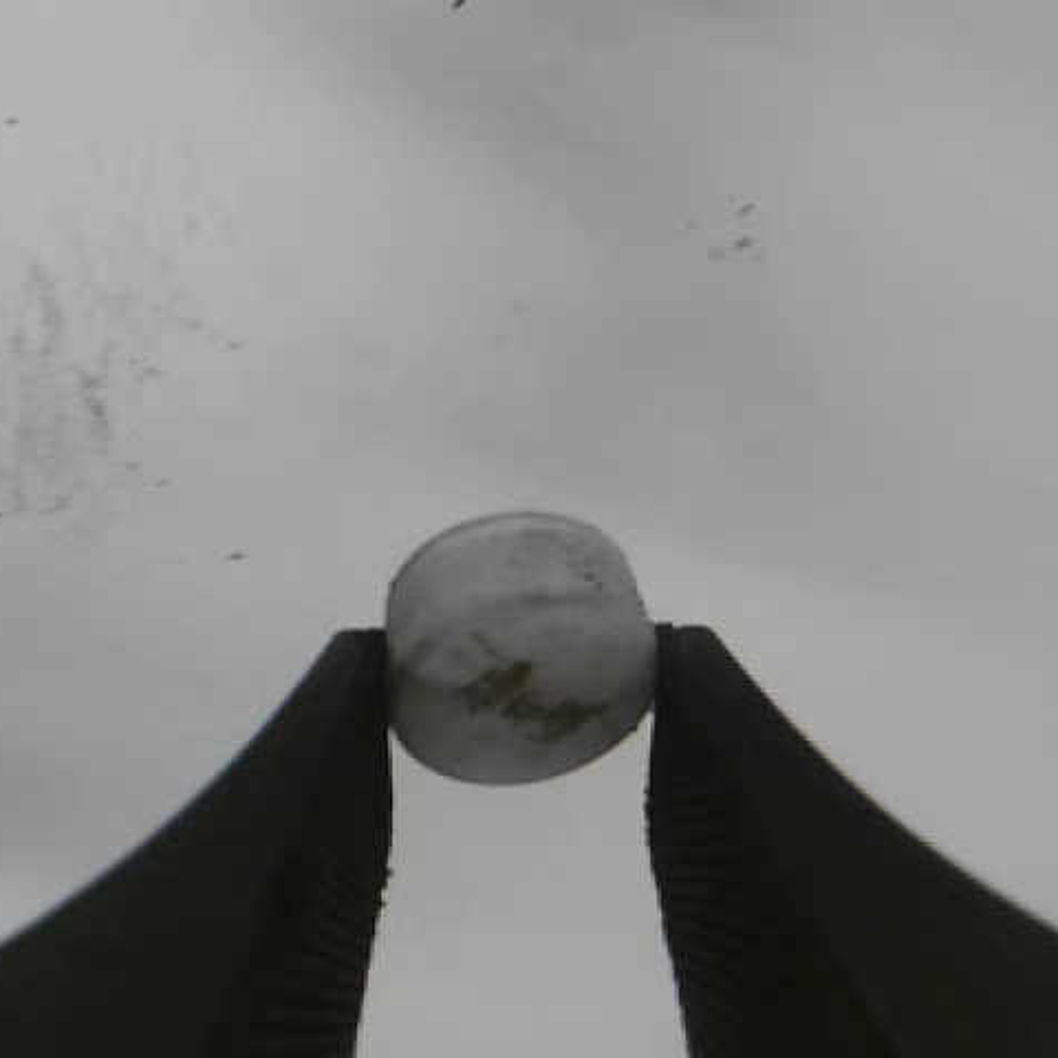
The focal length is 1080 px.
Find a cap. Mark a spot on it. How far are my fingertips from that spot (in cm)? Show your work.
Where the fingertips would meet: at (526, 715), depth ~ 12.1 cm
Cap: at (521, 646), depth ~ 11.2 cm
Forward = object depth - fingertip depth = 11.2 - 12.1 = -0.9 cm
Right of the fingertips ~ 0.0 cm
Down from the fingertips ~ -0.9 cm
Distance = sqrt(forward**2 + right**2 + down**2) = sqrt((-0.9)**2 + 0.0**2 + (-0.9)**2) = 1.3 cm
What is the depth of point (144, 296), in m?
0.278
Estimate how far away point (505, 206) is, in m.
0.286
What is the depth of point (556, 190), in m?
0.286
